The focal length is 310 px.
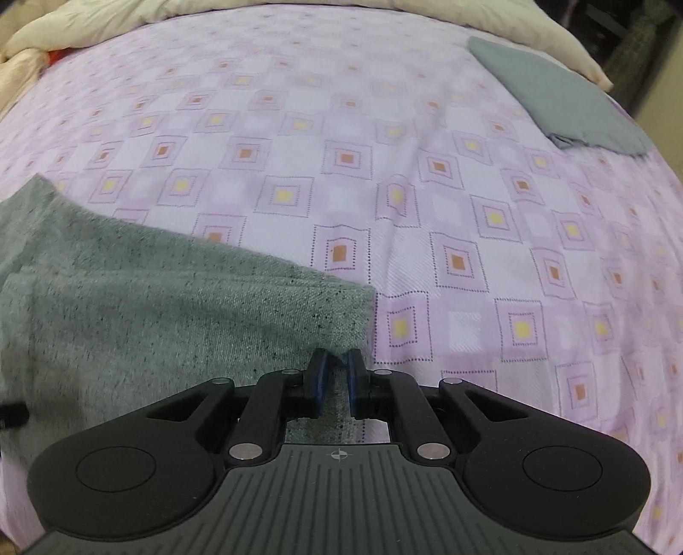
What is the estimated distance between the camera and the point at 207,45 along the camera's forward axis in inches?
12.54

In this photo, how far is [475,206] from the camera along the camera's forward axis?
0.193 meters

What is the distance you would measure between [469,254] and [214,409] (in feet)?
0.514

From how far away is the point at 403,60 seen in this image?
0.294 m

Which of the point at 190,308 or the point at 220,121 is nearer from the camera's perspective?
the point at 190,308

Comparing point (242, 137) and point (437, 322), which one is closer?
point (437, 322)

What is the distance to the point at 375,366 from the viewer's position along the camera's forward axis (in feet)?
0.463

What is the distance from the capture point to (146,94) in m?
0.256

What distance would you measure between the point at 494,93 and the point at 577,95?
19.1 centimetres

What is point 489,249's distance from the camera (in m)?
0.178

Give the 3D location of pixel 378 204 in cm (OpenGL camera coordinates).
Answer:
(2.2, 5.0, -18.8)

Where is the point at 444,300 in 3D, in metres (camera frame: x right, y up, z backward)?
(0.053, -0.007, -0.161)

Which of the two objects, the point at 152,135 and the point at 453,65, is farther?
the point at 453,65

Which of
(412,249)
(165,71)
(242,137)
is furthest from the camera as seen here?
(165,71)

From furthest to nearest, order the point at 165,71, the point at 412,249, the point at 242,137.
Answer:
the point at 165,71
the point at 242,137
the point at 412,249

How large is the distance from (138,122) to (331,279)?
25.0 cm

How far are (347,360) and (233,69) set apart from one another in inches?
12.91

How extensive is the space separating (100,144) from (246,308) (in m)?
0.250

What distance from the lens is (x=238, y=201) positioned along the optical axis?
0.186m

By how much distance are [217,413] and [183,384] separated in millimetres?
64

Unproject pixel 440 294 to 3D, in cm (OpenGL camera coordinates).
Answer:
(5.2, -0.4, -16.2)

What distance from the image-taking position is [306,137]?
0.217m

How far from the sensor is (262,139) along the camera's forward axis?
21.4cm
